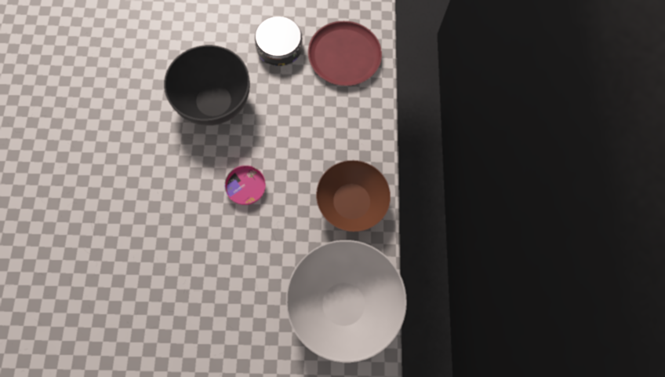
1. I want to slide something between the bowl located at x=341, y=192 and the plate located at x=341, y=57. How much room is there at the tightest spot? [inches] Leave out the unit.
6.1
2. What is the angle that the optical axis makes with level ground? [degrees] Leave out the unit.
72
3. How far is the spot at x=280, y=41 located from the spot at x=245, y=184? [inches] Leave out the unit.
10.3
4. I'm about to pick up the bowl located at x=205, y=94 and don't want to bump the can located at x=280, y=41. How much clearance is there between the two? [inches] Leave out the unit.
2.0
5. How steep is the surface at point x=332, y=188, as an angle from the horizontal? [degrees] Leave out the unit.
46
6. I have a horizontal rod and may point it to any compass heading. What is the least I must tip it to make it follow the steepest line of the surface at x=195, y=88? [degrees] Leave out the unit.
38
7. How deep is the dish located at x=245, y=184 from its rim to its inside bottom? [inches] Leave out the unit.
0.4
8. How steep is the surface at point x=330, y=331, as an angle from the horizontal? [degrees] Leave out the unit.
34
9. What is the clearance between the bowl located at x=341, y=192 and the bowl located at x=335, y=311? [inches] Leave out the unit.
1.0
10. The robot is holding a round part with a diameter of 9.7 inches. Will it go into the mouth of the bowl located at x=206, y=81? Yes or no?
No
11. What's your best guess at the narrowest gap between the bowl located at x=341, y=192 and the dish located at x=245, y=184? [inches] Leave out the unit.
3.5
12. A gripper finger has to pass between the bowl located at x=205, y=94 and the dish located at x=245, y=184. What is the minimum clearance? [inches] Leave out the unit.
3.0
